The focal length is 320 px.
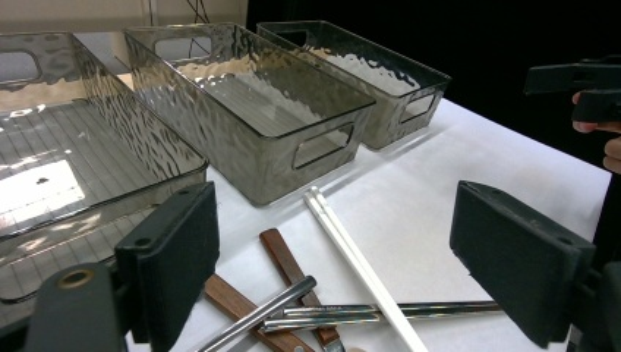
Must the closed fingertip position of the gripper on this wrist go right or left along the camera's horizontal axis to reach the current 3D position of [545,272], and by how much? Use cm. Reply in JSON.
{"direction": "right", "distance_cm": 3.6}

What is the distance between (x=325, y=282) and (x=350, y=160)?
0.167 m

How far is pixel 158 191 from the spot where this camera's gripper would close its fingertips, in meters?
0.121

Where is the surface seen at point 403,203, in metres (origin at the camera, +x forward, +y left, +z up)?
(0.334, -0.098, -0.028)

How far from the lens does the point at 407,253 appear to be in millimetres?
282

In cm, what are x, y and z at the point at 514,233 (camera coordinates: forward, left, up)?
(6.8, -4.4, -1.2)

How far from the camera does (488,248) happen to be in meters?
0.075

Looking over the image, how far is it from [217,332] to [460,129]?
454 mm

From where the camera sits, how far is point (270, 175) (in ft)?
0.876

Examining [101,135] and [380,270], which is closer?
[380,270]

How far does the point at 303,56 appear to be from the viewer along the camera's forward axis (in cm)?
42.3

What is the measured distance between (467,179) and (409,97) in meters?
0.128

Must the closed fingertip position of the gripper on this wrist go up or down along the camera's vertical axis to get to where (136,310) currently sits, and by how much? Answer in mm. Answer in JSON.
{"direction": "down", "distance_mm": 20}

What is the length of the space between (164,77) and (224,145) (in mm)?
110

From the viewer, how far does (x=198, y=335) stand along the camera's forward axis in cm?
19.5

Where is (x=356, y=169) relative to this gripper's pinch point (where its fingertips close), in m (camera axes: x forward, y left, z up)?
(0.252, -0.043, 0.015)

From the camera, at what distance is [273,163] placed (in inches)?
10.22

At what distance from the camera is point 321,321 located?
202 millimetres

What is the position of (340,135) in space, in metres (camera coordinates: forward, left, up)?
(0.388, -0.037, 0.050)

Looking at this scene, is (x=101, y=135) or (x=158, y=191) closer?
(x=158, y=191)

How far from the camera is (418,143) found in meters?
0.440

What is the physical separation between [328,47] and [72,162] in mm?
444

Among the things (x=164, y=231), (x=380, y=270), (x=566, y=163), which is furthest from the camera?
(x=566, y=163)

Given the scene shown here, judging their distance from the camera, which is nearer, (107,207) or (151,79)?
(107,207)

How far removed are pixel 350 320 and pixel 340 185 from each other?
0.153 m

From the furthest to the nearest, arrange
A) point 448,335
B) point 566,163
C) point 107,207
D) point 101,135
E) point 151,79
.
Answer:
point 566,163, point 151,79, point 101,135, point 448,335, point 107,207

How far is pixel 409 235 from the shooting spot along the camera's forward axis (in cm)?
29.8
